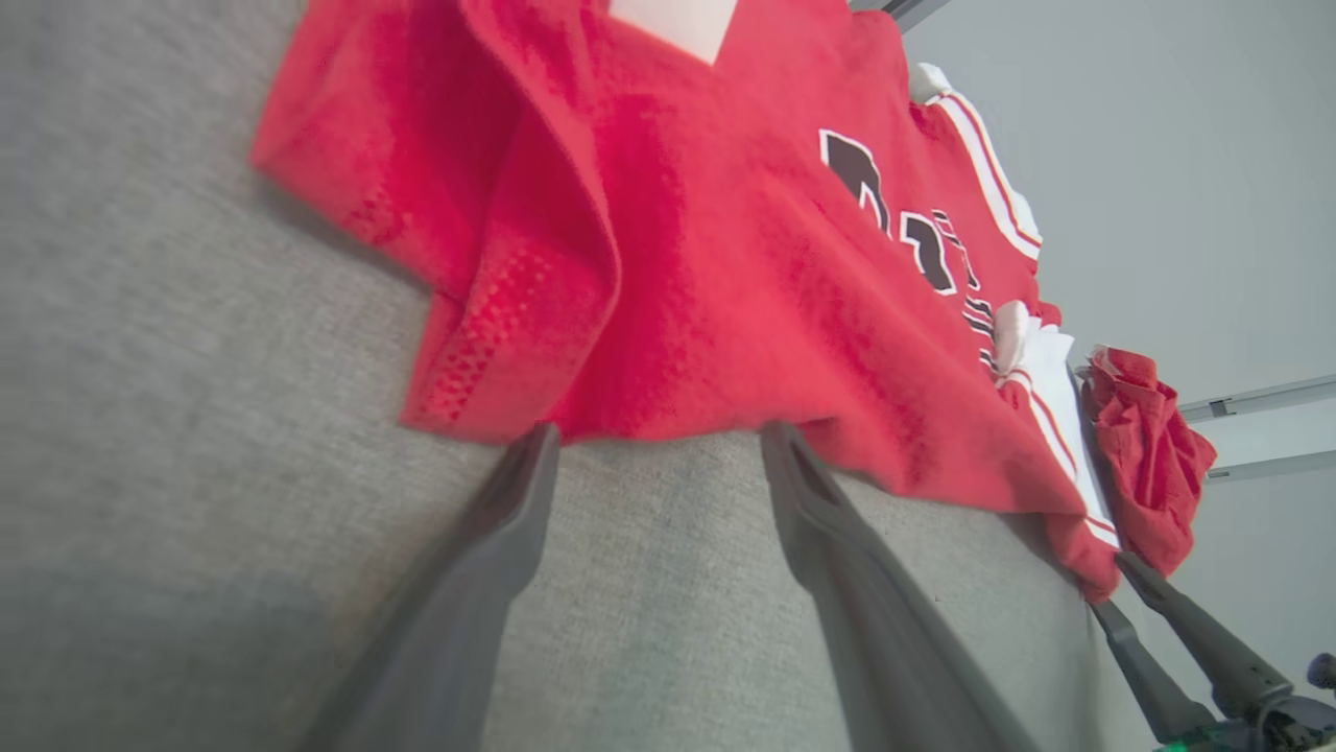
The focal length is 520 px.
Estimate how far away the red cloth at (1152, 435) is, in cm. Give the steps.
Actual span ≈ 16.8 cm
Opposite edges: (1131, 352), (1185, 557)
Span in pixels = sqrt((1185 - 1131)^2 + (557 - 352)^2) = 212 px
Distance from the camera = focal length * actual span / span in pixels = 520 * 16.8 / 212 = 41.2 cm
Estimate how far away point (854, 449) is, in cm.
14.1
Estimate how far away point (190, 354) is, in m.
0.067
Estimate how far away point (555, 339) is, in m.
0.083
